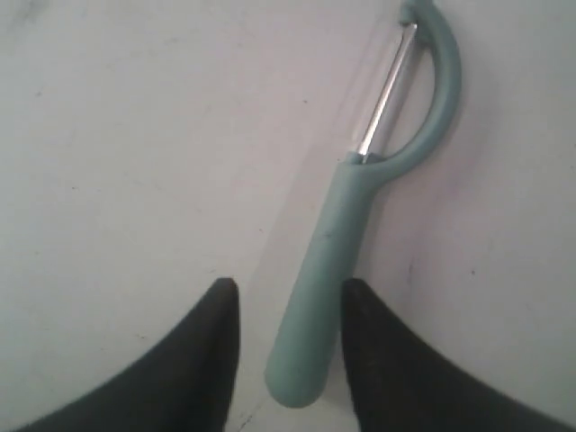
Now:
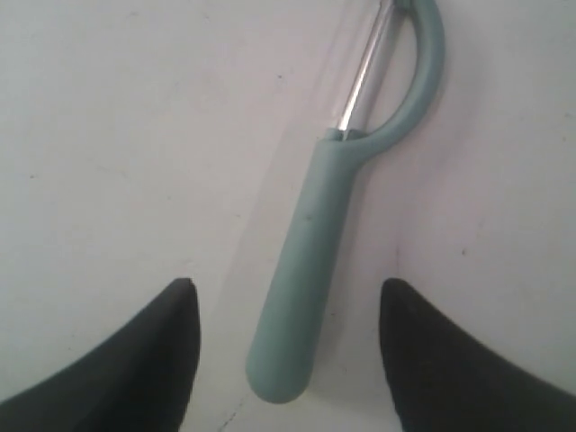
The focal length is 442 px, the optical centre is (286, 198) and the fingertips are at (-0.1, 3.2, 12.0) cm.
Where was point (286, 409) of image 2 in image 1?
[300, 413]
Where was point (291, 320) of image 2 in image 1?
[309, 330]
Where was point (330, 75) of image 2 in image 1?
[353, 102]
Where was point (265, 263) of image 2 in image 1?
[285, 276]
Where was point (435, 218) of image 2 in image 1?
[447, 239]
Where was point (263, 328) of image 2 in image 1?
[282, 336]
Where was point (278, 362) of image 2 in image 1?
[296, 368]
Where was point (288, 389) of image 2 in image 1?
[304, 394]
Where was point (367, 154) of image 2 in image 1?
[385, 177]
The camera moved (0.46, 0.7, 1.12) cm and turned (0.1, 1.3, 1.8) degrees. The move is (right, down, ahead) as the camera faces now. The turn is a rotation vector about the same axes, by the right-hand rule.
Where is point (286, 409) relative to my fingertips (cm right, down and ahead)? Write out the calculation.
In image 1: (300, 413)
Lens distortion: small
With the camera's turn undone = (300, 413) rotated by (-0.1, -1.3, -1.8) degrees = (297, 413)
Parallax in x = 297 − 286 = 11 px
Pixels from centre = 297 − 286 = 11 px
Depth = (focal length × move right − pixels from centre × move ahead) ÷ parallax = (442 × 0.46 − 11 × 1.12) ÷ 11 = (203.32 − 12.32) ÷ 11 = 191 ÷ 11 = 17.4 cm
Right of the camera = (x − centre x) × depth ÷ focal length = (286 − 286) × 17.4 ÷ 442 = 0.0 cm
Down from the camera = (y − centre y) × depth ÷ focal length = (409 − 198) × 17.4 ÷ 442 = 8.3 cm
From the fingertips = (right, down, depth) − fingertips = (0.0, 8.3, 17.4) − (-0.1, 3.2, 12.0) = (0.1, 5.1, 5.4) cm
Would closing now pinch that exact spot? no
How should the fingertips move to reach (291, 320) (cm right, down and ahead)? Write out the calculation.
In image 1: (309, 330)
Lens distortion: small
With the camera's turn undone = (309, 330) rotated by (-0.1, -1.3, -1.8) degrees = (303, 330)
Parallax in x = 303 − 291 = 12 px
Pixels from centre = 303 − 286 = 17 px
Depth = (focal length × move right − pixels from centre × move ahead) ÷ parallax = (442 × 0.46 − 17 × 1.12) ÷ 12 = (203.32 − 19.04) ÷ 12 = 184.28 ÷ 12 = 15.4 cm
Right of the camera = (x − centre x) × depth ÷ focal length = (291 − 286) × 15.4 ÷ 442 = 0.2 cm
Down from the camera = (y − centre y) × depth ÷ focal length = (320 − 198) × 15.4 ÷ 442 = 4.3 cm
From the fingertips = (right, down, depth) − fingertips = (0.2, 4.3, 15.4) − (-0.1, 3.2, 12.0) = (0.3, 1.1, 3.4) cm
Would closing now pinch that exact spot? no
